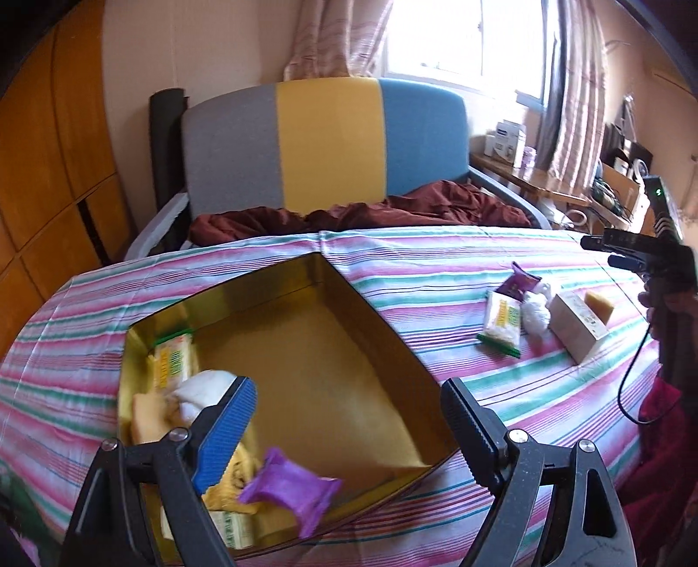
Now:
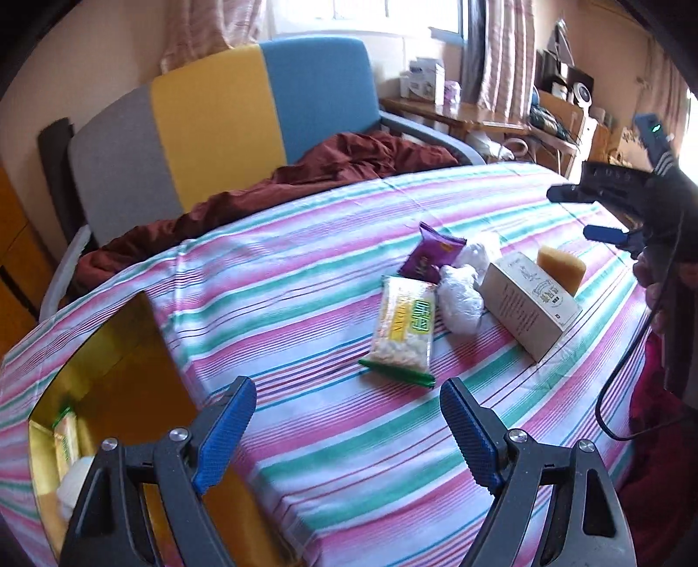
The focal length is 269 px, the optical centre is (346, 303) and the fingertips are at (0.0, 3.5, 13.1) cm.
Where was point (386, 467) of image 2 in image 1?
[492, 401]
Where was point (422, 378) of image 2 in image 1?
[514, 352]
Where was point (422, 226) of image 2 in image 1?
[513, 264]
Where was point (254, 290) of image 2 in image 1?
[397, 279]
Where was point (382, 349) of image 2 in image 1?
[492, 329]
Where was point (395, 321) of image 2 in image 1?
[499, 316]
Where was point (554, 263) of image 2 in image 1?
[594, 301]
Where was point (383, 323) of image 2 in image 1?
[491, 315]
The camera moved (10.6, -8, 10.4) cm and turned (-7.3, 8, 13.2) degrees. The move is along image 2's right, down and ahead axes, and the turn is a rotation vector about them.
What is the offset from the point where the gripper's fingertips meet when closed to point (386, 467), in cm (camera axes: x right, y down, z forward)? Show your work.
Same point in image 1: (492, 401)
Lens distortion: too large to triangulate
Estimated depth ≈ 16.5 cm
Right of the camera ≈ 2.9 cm
Down from the camera ≈ 11.7 cm
From the fingertips = (right, down, depth) - fingertips = (2.9, 11.7, 16.5) - (0.0, 3.5, 13.1) = (2.9, 8.2, 3.4) cm
If I closed now, would that point be between the fingertips? no
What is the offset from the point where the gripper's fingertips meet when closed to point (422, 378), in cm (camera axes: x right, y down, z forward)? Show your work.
Same point in image 1: (514, 352)
Lens distortion: large, but it has little effect on this depth
With the camera's turn undone = (514, 352) rotated by (7.3, -8, -13.2) degrees = (467, 283)
Parallax in y = 283 - 378 = -95 px
Pixels from centre = 283 - 303 = -20 px
Depth = (focal length * move down - pixels from centre * move ahead) / parallax = (269 * (-8) - (-20) * 10.4) / (-95) = (-2152 - (-208)) / (-95) = -1944 / (-95) = 20.5 cm
Right of the camera ≈ 6.1 cm
Down from the camera ≈ 6.0 cm
From the fingertips = (right, down, depth) - fingertips = (6.1, 6.0, 20.5) - (0.0, 3.5, 13.1) = (6.1, 2.5, 7.4) cm
If I closed now, would that point be between the fingertips? no
